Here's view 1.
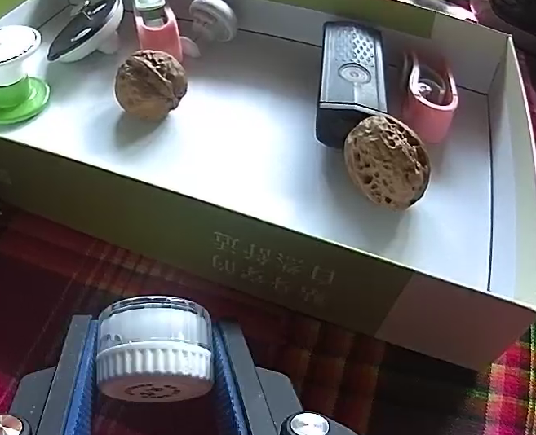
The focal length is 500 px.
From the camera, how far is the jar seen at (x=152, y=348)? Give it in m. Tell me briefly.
Close to 0.101 m.
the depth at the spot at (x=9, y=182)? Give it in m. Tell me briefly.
Somewhere near 0.147 m.
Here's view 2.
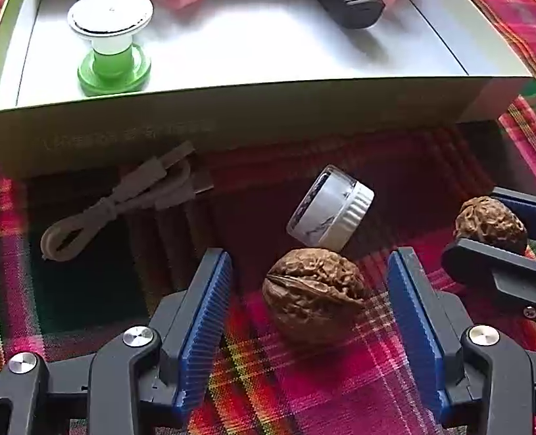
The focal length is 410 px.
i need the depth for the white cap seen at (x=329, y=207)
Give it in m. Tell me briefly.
Somewhere near 0.122 m.
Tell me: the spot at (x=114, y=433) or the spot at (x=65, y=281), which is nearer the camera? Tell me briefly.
That would be the spot at (x=114, y=433).
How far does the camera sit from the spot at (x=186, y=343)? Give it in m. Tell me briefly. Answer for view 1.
I'd estimate 0.104 m.
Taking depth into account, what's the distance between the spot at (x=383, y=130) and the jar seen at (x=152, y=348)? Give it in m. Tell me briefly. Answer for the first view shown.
Approximately 0.100 m.
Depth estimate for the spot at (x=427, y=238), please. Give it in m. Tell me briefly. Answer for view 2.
The camera is 0.153 m from the spot at (x=427, y=238).
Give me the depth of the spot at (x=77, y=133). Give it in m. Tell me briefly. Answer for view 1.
Maybe 0.188 m.
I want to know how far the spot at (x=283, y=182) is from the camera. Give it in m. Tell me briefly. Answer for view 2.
Around 0.153 m.
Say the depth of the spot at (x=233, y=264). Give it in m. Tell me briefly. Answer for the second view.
It's about 0.135 m away.
